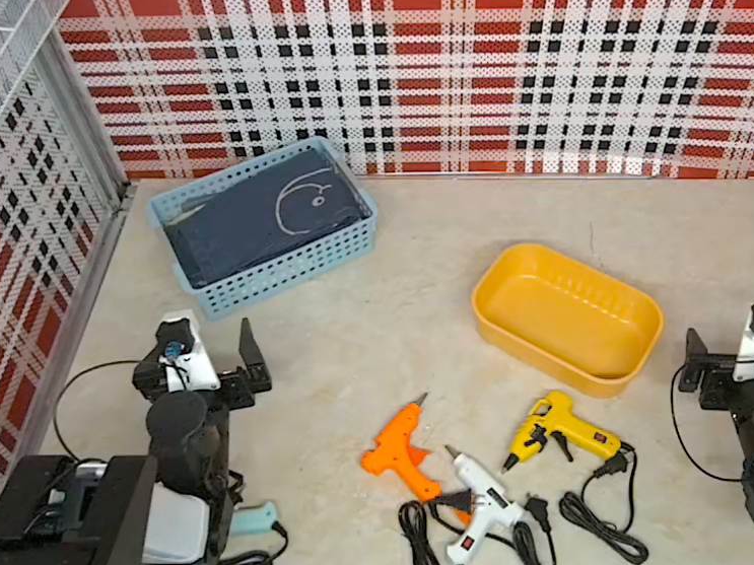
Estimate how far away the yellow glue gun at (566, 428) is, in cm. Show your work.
Physical size ≈ 9.3 cm
Edges: (564, 392), (569, 465)
Apparent size = sqrt((569 - 564)^2 + (465 - 392)^2) = 73 px
Focal length ≈ 740 px
Distance = focal length * physical size / apparent size = 740 * 9.3 / 73 = 94.3 cm
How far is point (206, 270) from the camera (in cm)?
104.2
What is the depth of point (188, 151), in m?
1.241
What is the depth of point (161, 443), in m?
0.680
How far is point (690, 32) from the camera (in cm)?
107.9
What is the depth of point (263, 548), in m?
0.859
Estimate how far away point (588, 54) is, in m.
1.111
